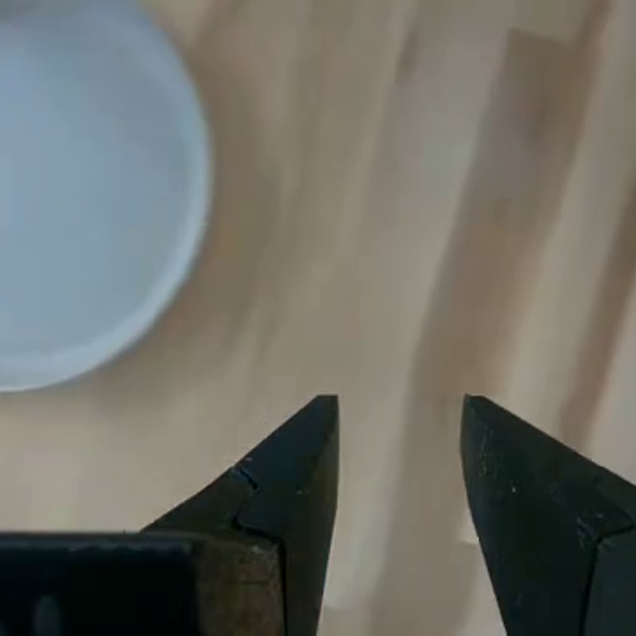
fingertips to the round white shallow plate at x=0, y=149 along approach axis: 17.3 cm
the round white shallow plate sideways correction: left by 17.2 cm
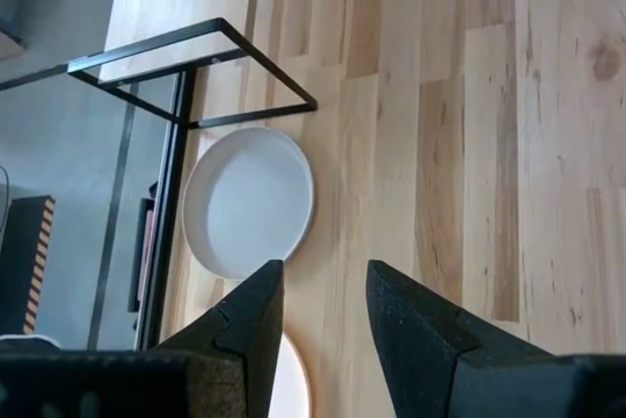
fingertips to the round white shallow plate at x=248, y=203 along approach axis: 34.2 cm
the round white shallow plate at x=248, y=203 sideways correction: left by 6.9 cm
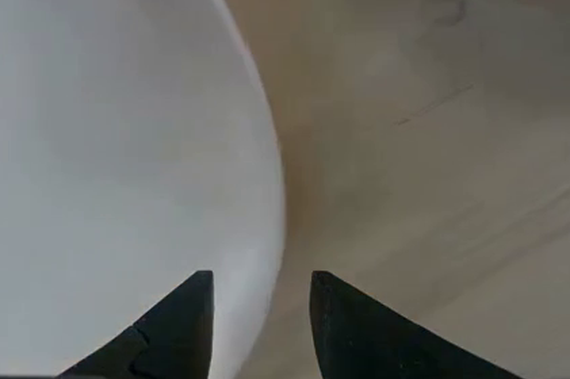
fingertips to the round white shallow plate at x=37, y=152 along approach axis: 2.1 cm
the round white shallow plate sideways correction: left by 6.2 cm
